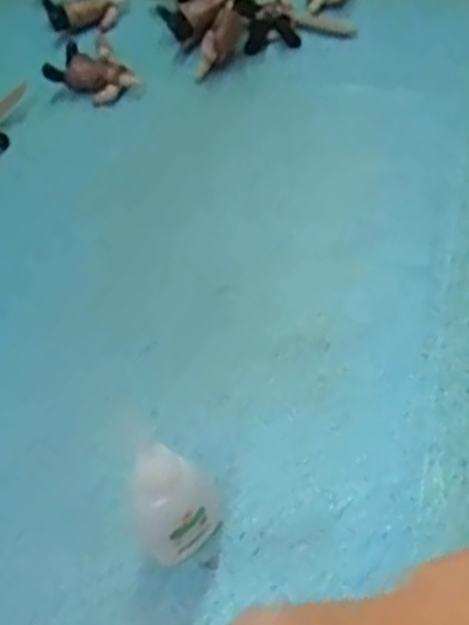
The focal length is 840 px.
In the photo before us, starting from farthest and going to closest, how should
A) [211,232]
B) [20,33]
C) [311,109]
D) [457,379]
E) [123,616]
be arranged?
[20,33] → [311,109] → [211,232] → [457,379] → [123,616]

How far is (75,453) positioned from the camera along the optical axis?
0.39 m

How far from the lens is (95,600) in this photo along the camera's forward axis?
1.150 feet

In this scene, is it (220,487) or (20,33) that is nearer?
(220,487)

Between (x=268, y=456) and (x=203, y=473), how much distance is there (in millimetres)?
30

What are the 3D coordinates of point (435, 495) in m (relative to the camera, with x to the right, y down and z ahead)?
(0.086, 0.078, 0.358)

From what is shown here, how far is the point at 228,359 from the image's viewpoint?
1.359 feet

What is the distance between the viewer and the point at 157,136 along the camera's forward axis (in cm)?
52.1

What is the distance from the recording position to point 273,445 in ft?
1.26

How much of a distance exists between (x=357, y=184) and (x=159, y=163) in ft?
0.40

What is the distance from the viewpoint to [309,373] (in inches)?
15.97

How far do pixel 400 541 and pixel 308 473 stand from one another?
0.05 meters

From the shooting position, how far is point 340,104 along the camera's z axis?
0.52m

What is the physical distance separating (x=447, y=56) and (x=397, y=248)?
16.9 cm

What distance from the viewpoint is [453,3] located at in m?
0.57

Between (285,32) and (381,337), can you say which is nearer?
(381,337)

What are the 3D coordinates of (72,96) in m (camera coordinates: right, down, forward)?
(-0.105, -0.141, 0.551)

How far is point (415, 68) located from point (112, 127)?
0.20 meters

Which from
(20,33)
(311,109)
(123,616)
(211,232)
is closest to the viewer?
(123,616)

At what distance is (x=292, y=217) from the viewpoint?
0.47 m

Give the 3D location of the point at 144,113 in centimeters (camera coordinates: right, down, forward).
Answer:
(-5.7, -12.7, 53.6)

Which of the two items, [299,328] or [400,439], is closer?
[400,439]

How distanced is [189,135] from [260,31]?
0.10m
